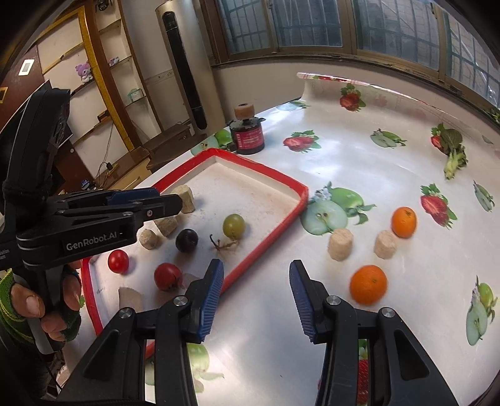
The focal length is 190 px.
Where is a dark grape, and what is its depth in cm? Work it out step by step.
Pixel: (187, 240)
Endpoints: (182, 252), (190, 228)
Span in the image = √((190 − 182)² + (252 − 228)²) = 25 px
True span ≈ 2.9 cm
Distance from the camera = focal length × true span / span in the image = 190 × 2.9 / 25 = 22.0 cm
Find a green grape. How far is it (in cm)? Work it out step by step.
Pixel: (233, 225)
Endpoints: (234, 213), (234, 241)
Span in the image = 241 − 213 = 28 px
True span ≈ 3.0 cm
Distance from the camera = focal length × true span / span in the image = 190 × 3.0 / 28 = 20.4 cm
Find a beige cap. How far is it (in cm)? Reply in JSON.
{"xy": [244, 110], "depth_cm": 28.1}
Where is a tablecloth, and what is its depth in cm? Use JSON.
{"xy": [359, 162], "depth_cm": 27.6}
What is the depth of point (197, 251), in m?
0.217
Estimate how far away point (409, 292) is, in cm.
13.7
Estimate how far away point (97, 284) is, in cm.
20.1
